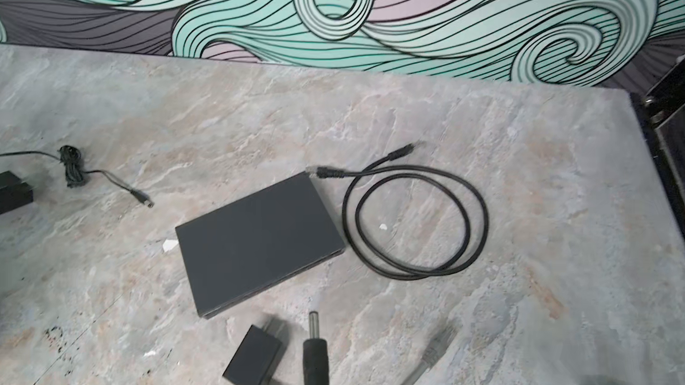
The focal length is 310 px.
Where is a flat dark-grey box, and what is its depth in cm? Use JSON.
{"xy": [260, 241], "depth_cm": 32.6}
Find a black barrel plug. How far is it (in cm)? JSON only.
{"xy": [316, 359], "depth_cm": 9.3}
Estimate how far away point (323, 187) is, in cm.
38.3
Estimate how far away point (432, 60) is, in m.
0.469
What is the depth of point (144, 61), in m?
0.512
